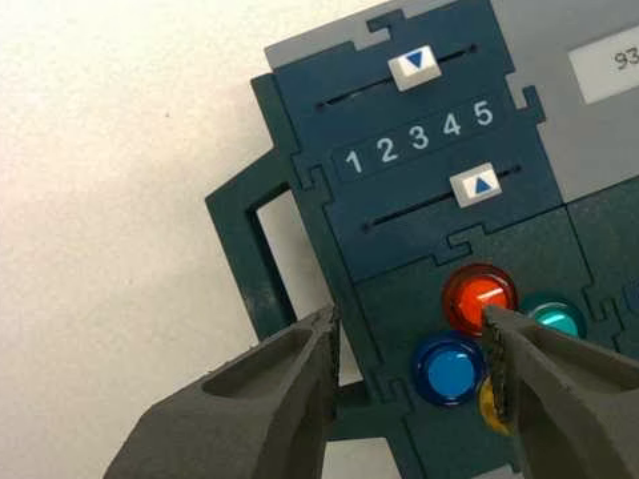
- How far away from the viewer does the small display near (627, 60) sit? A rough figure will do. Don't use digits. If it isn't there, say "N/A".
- Nine inches.
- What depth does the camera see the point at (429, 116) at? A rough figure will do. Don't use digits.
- Ten inches.
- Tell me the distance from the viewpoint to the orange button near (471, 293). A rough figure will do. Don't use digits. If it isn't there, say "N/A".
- Nine inches.
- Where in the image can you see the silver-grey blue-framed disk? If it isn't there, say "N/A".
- N/A
